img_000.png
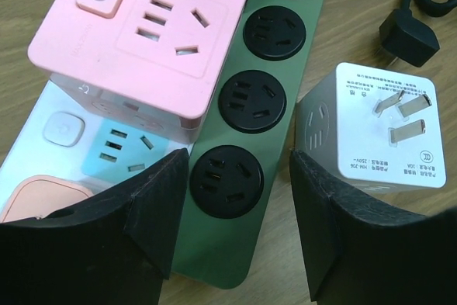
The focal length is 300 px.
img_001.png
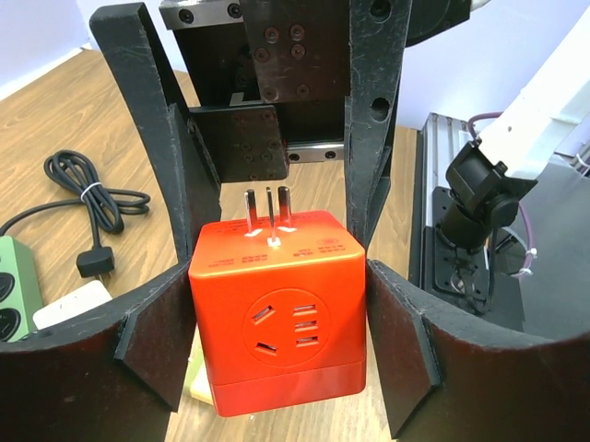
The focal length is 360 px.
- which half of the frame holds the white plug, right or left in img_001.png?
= left
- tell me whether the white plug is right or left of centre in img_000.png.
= right
